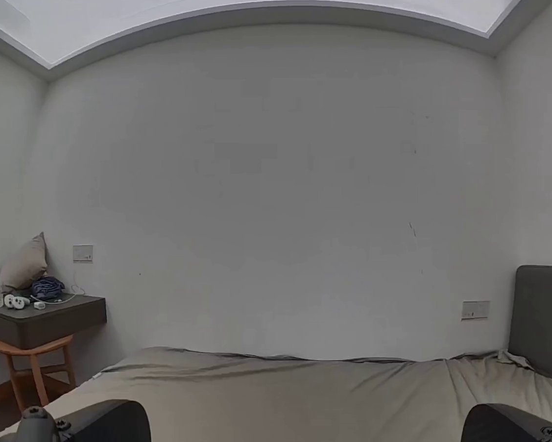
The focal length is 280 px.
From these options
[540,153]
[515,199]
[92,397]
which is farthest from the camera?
[515,199]

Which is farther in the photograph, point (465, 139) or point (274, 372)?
point (465, 139)

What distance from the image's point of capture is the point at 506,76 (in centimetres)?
119.1

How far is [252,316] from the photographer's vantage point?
125.9cm

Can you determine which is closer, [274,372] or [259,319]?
[274,372]

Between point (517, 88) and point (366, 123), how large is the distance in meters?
1.00

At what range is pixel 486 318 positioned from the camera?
3.615 feet

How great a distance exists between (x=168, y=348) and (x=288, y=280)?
0.73 meters

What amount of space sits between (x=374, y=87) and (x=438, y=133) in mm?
405

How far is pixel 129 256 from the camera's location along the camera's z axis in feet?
4.52

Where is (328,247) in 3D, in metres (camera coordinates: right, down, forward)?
(0.239, 0.120, 1.252)

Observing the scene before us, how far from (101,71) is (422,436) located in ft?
8.47

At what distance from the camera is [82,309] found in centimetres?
117.1

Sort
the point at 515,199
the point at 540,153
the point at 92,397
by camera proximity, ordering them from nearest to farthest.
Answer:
the point at 92,397, the point at 540,153, the point at 515,199

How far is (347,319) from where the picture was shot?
3.940 feet

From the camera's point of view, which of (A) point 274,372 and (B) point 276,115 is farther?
(B) point 276,115

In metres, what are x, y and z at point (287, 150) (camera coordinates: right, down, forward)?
(0.049, -0.345, 1.333)

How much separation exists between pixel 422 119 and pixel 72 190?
206.7cm

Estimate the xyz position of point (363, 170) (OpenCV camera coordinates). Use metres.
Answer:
(0.409, -0.248, 1.276)

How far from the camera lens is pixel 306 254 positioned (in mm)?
1261

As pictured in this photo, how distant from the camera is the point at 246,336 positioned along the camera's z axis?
1.25 meters

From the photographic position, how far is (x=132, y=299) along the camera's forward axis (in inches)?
53.15

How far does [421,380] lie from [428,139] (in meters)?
1.16
